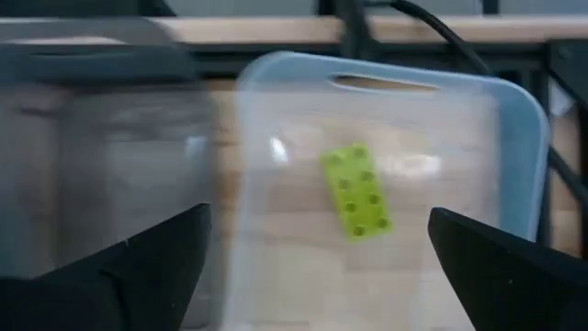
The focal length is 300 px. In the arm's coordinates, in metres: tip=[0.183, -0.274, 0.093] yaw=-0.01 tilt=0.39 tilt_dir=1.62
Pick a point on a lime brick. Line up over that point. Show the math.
Lime brick: pixel (356, 191)
Where the gripper would land: (312, 197)
Gap right in the picture: about 0.029 m
Gap up in the picture: about 0.005 m
Picture right, in the arm's axes = (cos(yaw), sin(yaw)) = (cos(-0.01), sin(-0.01)) = (1.000, -0.010)
Picture up, in the arm's axes = (-sin(yaw), cos(yaw)) = (0.010, 1.000)
Move = gap right * picture right + gap up * picture up = 0.029 * (1.000, -0.010) + 0.005 * (0.010, 1.000) = (0.029, 0.005) m
Target = tip + move = (0.183, -0.274) + (0.029, 0.005) = (0.212, -0.269) m
Length of the move = sqrt(0.029^2 + 0.005^2) = 0.029 m
Already lined up (within 0.02 m)? 0.029 >= 0.02, so no
